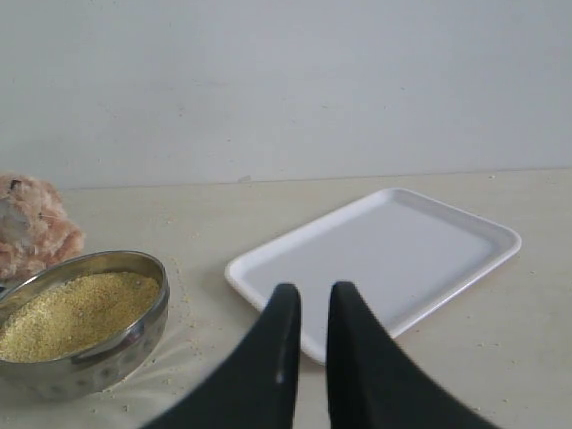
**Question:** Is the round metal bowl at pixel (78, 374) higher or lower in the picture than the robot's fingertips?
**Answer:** Lower.

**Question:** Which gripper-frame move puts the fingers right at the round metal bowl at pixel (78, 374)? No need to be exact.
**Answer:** Left 6 in, down 7 in, forward 7 in.

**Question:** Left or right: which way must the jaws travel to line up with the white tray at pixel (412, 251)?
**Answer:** Right.

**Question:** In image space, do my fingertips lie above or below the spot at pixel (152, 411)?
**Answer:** Above.

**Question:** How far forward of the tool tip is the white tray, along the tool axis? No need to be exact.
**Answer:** 14 in.

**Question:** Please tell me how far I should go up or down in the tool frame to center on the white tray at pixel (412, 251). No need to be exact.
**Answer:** Down 7 in.

